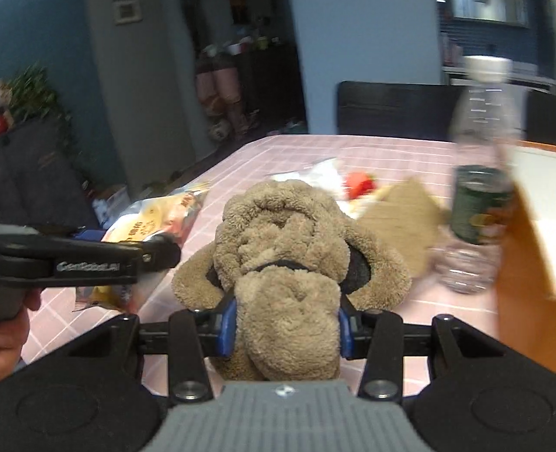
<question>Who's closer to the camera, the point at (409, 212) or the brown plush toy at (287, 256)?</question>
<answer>The brown plush toy</answer>
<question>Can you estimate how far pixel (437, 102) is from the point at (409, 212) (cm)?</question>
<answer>Roughly 54.6 centimetres</answer>
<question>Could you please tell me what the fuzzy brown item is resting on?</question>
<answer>The fuzzy brown item is resting on a light-coloured tabletop.</answer>
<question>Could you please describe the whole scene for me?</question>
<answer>A fuzzy brown plush item sits on a light-coloured tabletop, with black gripper jaws in front of it. Behind it are a crumpled brown item, something red and white, and a clear bottle-like object, all rather blurry. A black cylindrical device and part of a hand are at the left, and dark furniture and pale walls fill the background.</answer>
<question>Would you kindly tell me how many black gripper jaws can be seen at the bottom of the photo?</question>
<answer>There are two black gripper jaws at the bottom of the photo.</answer>
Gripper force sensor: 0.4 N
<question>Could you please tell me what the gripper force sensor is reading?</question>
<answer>The gripper force sensor is reading 0.4 N.</answer>
